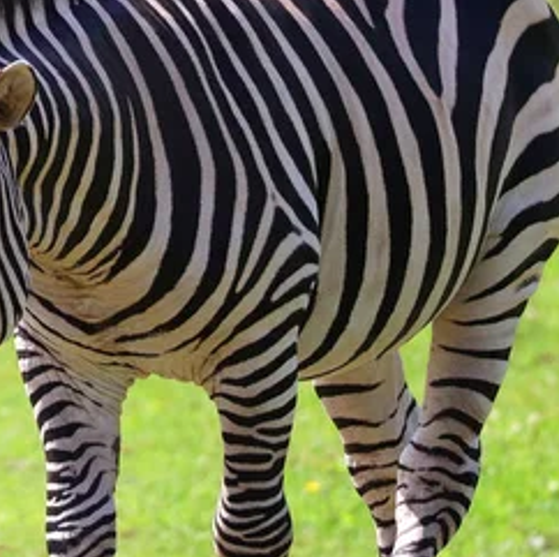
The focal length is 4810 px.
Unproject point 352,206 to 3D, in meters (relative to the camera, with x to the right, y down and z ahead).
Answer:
(0.21, -0.20, 13.70)

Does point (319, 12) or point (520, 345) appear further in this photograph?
point (520, 345)

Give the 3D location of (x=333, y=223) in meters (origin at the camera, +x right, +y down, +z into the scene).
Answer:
(0.15, -0.16, 13.63)

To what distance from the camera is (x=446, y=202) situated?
46.5ft

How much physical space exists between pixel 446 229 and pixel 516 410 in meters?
11.4

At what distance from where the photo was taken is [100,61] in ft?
40.8

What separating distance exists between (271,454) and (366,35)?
1606 mm

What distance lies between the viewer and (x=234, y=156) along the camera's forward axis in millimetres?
12695

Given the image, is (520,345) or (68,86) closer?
(68,86)

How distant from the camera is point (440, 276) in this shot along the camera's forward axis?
14.3m

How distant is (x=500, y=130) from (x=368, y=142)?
1167 millimetres

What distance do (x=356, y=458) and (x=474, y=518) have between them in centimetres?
678

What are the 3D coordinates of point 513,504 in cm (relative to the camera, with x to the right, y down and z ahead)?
(111, 107, 2277)

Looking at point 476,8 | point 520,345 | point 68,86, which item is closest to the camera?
point 68,86

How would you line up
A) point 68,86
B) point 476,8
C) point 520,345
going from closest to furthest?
point 68,86
point 476,8
point 520,345

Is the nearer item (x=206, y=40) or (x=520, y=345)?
(x=206, y=40)

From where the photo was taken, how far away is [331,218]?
1361 cm

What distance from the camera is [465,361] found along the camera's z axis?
15.1m

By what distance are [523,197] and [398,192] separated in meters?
1.40

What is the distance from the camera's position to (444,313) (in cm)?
1527

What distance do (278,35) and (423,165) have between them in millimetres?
775

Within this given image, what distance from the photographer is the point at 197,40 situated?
1300 cm

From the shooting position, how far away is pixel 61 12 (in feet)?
41.1
